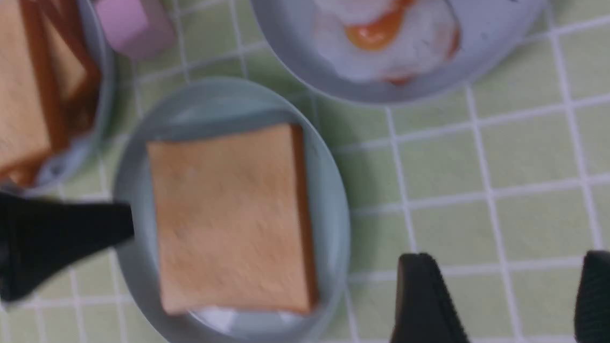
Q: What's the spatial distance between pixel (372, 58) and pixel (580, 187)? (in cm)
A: Straight line: 14 centimeters.
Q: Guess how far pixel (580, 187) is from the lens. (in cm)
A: 26 centimeters from the camera.
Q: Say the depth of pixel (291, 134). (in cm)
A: Somewhere near 31 centimeters.
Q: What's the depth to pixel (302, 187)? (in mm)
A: I'd say 312 millimeters.
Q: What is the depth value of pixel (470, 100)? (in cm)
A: 28 centimeters, roughly.
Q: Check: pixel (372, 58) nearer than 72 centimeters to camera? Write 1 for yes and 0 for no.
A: 1
